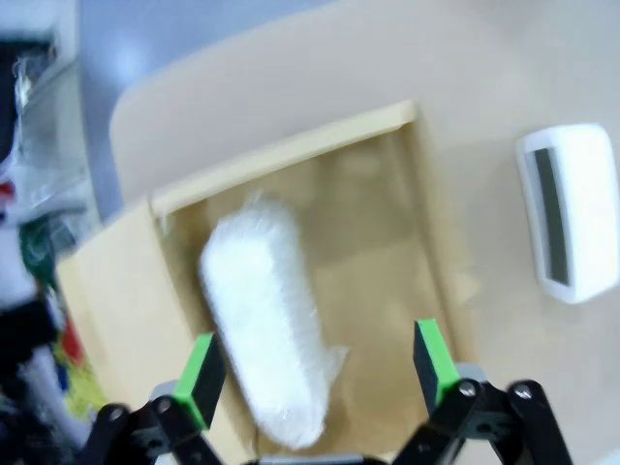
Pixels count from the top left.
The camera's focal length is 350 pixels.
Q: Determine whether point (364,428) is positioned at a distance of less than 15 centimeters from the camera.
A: No.
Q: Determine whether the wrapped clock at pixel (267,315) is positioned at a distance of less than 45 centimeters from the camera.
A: Yes.
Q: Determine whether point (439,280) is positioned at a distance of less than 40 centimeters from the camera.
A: Yes.
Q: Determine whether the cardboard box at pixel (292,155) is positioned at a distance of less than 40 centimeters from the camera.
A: Yes.
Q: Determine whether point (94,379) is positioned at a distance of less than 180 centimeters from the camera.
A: Yes.
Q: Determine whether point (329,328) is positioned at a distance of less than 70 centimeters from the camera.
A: Yes.
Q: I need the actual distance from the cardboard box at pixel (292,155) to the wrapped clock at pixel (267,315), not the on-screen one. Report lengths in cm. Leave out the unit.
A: 10.6
